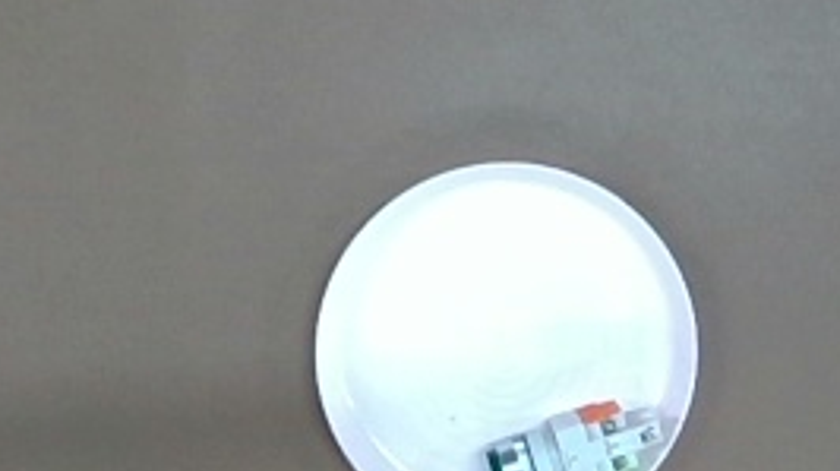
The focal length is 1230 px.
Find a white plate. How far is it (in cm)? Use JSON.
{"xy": [506, 298], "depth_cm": 59.8}
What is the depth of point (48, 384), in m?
0.62
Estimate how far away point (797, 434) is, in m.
0.61
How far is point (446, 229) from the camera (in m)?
0.59
